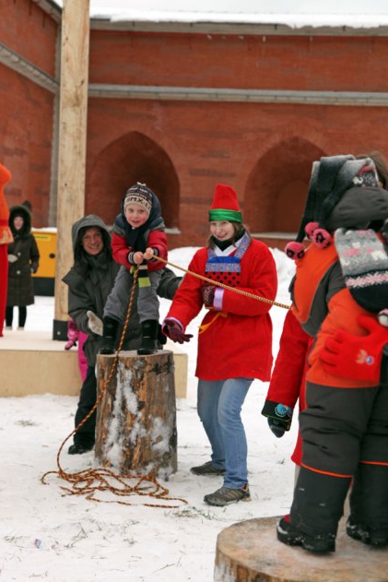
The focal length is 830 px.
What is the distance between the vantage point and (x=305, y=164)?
20.7 metres

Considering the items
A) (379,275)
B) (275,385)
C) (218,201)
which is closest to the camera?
(379,275)

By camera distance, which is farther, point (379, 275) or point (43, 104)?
point (43, 104)

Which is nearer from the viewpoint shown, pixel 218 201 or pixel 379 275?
pixel 379 275

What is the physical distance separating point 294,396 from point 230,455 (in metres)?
1.71

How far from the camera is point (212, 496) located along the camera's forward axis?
14.6ft

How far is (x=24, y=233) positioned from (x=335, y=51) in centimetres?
1154

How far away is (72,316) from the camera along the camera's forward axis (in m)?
5.46

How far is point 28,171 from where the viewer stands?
1817cm

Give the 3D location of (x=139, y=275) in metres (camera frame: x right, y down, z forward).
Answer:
(-0.33, -0.10, 5.06)

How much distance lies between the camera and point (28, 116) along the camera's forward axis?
18073 mm

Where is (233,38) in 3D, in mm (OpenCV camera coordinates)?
(904, -5767, 19034)

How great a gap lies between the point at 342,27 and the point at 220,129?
350 centimetres

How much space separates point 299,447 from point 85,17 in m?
5.29

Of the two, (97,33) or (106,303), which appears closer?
(106,303)

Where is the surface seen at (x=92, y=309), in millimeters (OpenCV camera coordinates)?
(-669, 122, 5444)

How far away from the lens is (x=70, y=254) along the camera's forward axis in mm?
7318

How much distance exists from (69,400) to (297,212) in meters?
15.4

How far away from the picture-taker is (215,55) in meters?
19.1

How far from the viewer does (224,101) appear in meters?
19.3

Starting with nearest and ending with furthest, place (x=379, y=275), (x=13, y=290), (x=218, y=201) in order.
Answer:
(x=379, y=275), (x=218, y=201), (x=13, y=290)

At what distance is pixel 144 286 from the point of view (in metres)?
5.05

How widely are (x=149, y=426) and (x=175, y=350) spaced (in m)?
2.32
